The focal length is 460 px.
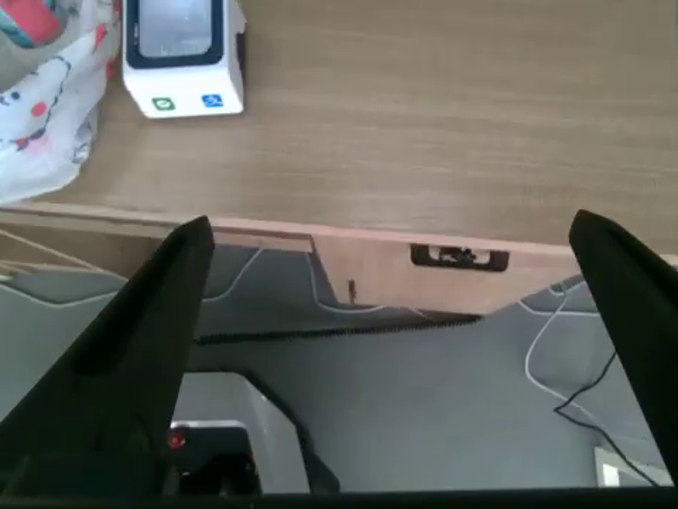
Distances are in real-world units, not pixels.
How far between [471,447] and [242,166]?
87.8 cm

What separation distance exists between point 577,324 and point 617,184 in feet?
2.525

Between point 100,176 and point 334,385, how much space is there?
0.765 metres

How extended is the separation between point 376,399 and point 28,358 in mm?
826

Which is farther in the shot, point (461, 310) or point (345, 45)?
point (461, 310)

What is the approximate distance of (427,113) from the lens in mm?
437

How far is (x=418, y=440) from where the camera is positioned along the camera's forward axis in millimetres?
1030

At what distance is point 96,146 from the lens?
43.9cm

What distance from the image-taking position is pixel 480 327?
1.081 metres

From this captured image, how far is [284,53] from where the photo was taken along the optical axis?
459 millimetres

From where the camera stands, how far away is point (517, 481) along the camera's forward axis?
3.307 ft

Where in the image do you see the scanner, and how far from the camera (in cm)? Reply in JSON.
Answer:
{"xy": [178, 57], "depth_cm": 39.4}

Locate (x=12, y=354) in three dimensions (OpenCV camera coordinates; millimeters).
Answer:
(-776, 237, 1104)

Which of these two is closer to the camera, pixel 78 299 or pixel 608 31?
pixel 608 31

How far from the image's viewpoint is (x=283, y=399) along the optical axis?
1.063m

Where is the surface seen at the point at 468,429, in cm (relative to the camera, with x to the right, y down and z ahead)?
(29.4, 39.7, 103.2)

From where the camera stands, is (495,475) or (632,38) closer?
(632,38)

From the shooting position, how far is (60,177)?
415 mm
